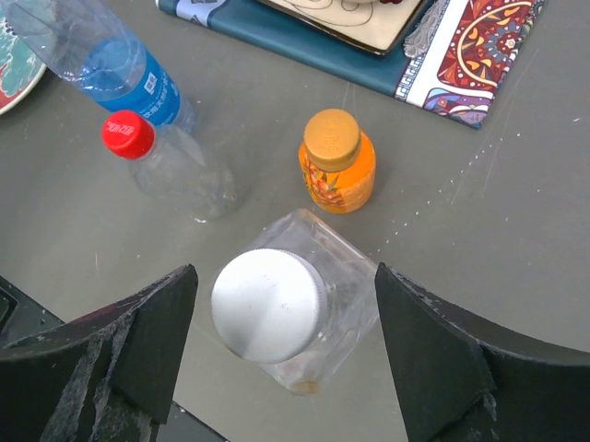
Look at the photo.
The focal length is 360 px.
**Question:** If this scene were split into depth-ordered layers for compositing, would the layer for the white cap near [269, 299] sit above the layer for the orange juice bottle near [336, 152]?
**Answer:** yes

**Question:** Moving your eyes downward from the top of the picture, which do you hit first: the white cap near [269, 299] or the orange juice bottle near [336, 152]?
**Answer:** the orange juice bottle

